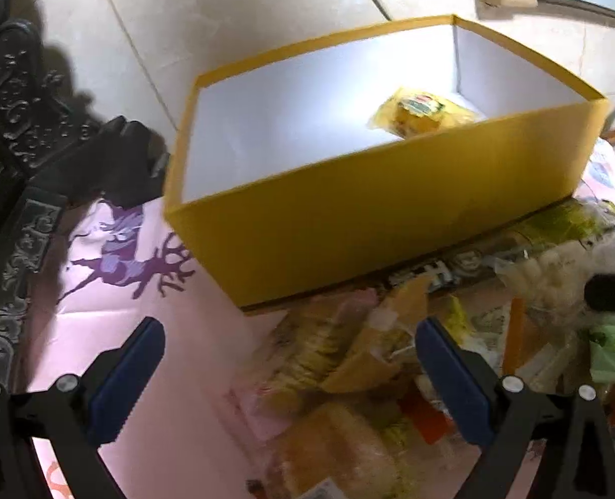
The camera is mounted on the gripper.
**what depth is pixel column 231, row 141 at
[meters] A rough figure will do.**
0.34

**pixel column 122, row 396 further from lens than pixel column 124, row 114
Answer yes or no.**
No

**Who is nearer to the camera, pixel column 375, row 393 or pixel column 191, row 280?**
pixel column 375, row 393

**What's the depth of pixel column 63, row 91 in this frame in meters? A rough figure will do.**
0.23

**Distance of pixel column 191, row 280 relative to pixel column 124, row 114 in meters? A rough figure will do.**
0.27

**Checking: how far is pixel column 385, row 293 from my camera right now in meters? A rough figure will do.**
0.20

